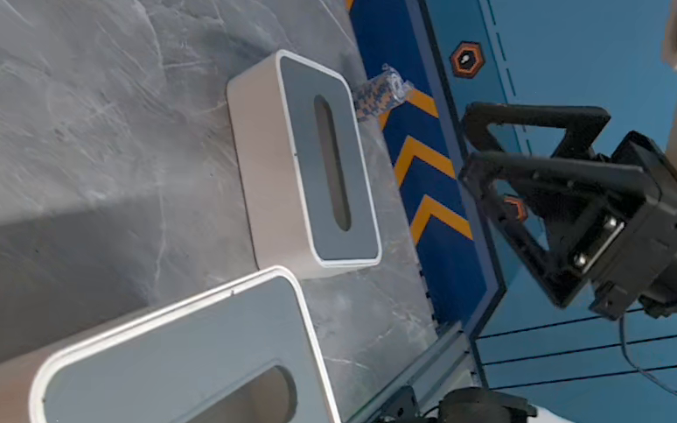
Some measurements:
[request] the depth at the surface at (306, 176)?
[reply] about 49.1 cm
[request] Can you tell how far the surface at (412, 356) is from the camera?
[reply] about 70.0 cm
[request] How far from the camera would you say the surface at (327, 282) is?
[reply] about 58.5 cm
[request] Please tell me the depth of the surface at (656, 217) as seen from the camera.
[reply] about 27.6 cm
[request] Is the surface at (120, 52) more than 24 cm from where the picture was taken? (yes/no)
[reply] yes
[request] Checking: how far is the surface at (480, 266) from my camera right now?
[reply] about 84.2 cm
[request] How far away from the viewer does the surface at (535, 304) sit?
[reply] about 80.8 cm
